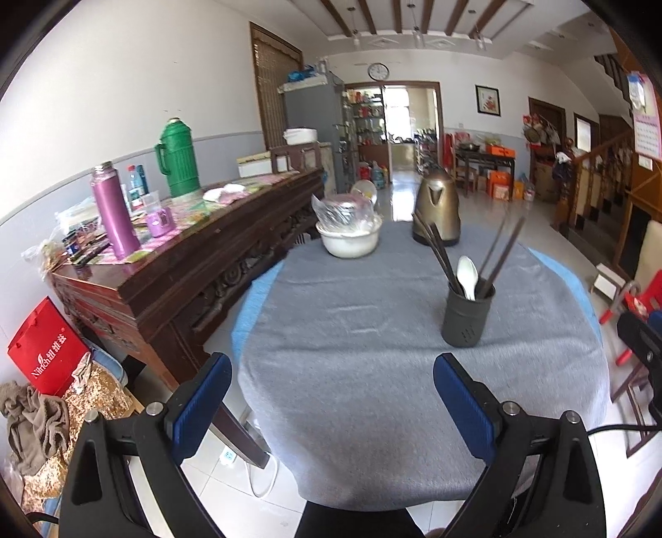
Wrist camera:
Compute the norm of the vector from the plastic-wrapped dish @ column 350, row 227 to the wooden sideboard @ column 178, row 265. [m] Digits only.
0.412
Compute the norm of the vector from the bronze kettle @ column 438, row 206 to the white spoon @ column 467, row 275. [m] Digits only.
0.347
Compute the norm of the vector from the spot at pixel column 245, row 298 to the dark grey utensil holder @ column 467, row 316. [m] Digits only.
0.474
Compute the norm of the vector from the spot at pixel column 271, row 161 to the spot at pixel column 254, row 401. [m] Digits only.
1.736
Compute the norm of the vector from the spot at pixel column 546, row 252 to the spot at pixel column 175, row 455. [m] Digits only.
2.768
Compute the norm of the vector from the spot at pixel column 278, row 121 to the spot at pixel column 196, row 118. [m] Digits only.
1.358
